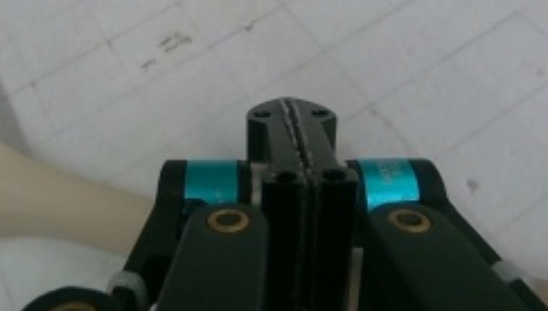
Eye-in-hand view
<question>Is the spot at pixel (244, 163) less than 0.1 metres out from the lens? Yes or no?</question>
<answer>yes</answer>
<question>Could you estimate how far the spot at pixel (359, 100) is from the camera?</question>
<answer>Relative to the camera, the spot at pixel (359, 100) sits at a depth of 0.122 metres.</answer>
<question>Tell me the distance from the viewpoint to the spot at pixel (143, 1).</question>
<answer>Measured from the camera, the spot at pixel (143, 1) is 0.140 metres away.</answer>
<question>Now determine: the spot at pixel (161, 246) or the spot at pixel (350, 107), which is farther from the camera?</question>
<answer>Between the spot at pixel (161, 246) and the spot at pixel (350, 107), the object deeper in the scene is the spot at pixel (350, 107).</answer>
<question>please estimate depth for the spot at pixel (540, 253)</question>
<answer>The camera sees the spot at pixel (540, 253) at a depth of 0.106 metres.</answer>
